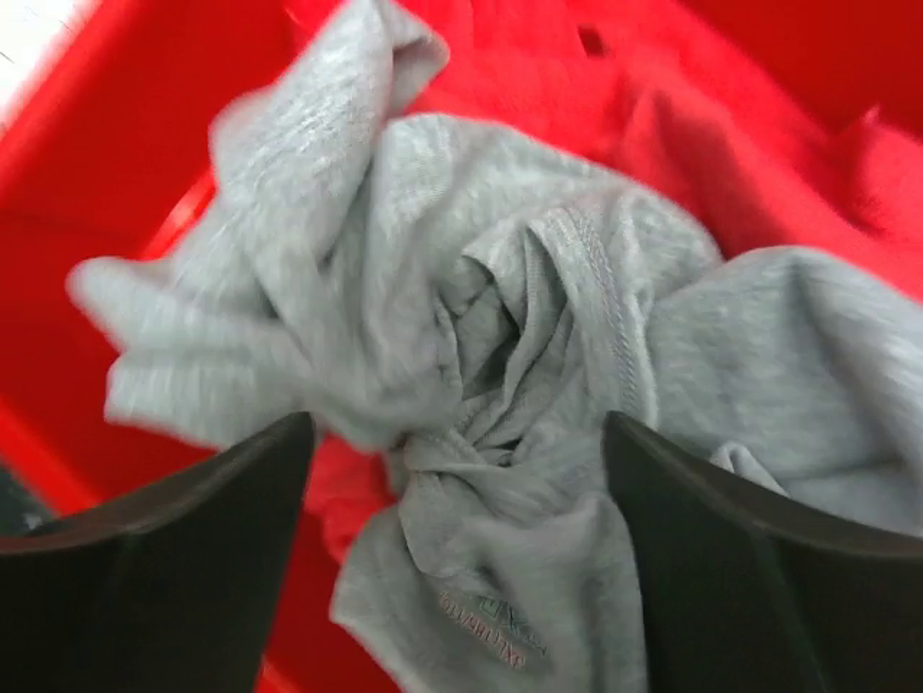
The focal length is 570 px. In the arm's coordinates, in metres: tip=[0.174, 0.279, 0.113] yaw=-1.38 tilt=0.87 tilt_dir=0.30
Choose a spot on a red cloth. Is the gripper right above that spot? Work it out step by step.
Red cloth: pixel (629, 85)
Spot straight below the gripper: (457, 424)
Error right in the picture ≈ 0.053 m
Error up in the picture ≈ 0.112 m
Picture right, in the arm's axes = (cos(yaw), sin(yaw)) = (cos(-1.38), sin(-1.38)) = (0.190, -0.982)
Picture up, in the arm's axes = (-sin(yaw), cos(yaw)) = (0.982, 0.190)
Move = error right * picture right + error up * picture up = 0.053 * (0.190, -0.982) + 0.112 * (0.982, 0.190) = (0.120, -0.031) m
New position = tip + move = (0.174, 0.279) + (0.120, -0.031) = (0.294, 0.248) m
Length of the move = sqrt(0.120^2 + (-0.031)^2) = 0.124 m
Lined up (within 0.02 m)? 0.124 >= 0.02, so no
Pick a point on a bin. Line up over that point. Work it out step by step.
Bin: pixel (104, 155)
Spot straight below the gripper: (457, 424)
Error right in the picture ≈ -0.129 m
Error up in the picture ≈ 0.088 m
Picture right, in the arm's axes = (cos(yaw), sin(yaw)) = (cos(-1.38), sin(-1.38)) = (0.190, -0.982)
Picture up, in the arm's axes = (-sin(yaw), cos(yaw)) = (0.982, 0.190)
Move = error right * picture right + error up * picture up = -0.129 * (0.190, -0.982) + 0.088 * (0.982, 0.190) = (0.062, 0.143) m
New position = tip + move = (0.174, 0.279) + (0.062, 0.143) = (0.236, 0.422) m
Length of the move = sqrt(0.062^2 + 0.143^2) = 0.156 m
Lined up before the move (within 0.02 m)? 0.156 >= 0.02, so no
